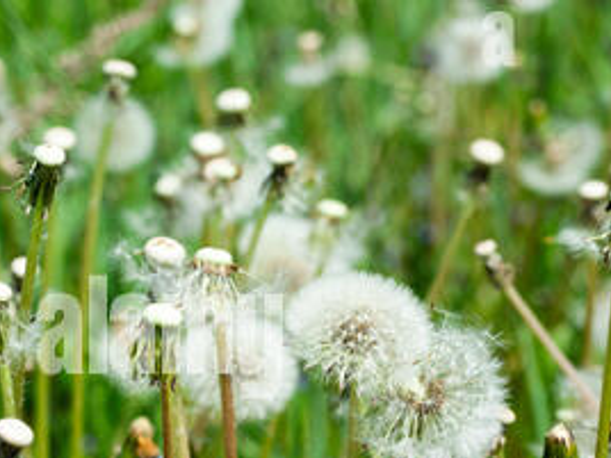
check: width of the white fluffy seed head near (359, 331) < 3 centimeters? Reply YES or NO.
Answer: NO
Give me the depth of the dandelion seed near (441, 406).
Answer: ~573 millimeters
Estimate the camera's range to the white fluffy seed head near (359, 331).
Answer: ~581 millimeters
